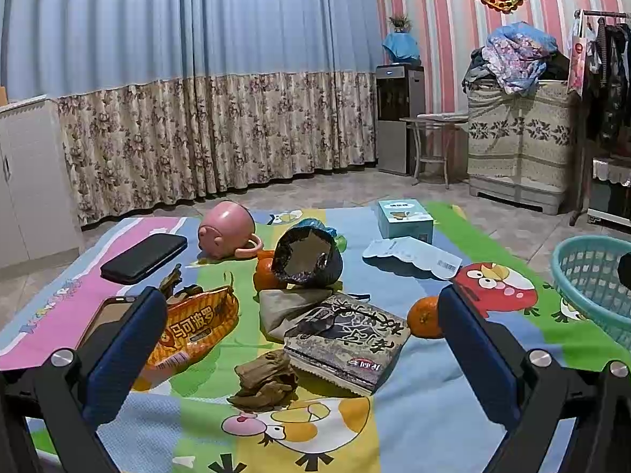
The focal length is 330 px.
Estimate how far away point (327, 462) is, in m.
0.16
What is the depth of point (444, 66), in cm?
264.4
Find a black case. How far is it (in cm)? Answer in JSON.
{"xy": [129, 268], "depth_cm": 43.8}
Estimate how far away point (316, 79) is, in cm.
286.0
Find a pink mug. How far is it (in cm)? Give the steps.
Position in the image: (226, 231)
Opposite edges: (198, 229), (254, 229)
Apparent size = 254 - 198 = 56 px
True size: about 8.9 cm
Distance from the camera = focal length * true size / apparent size = 330 * 8.9 / 56 = 52.4 cm
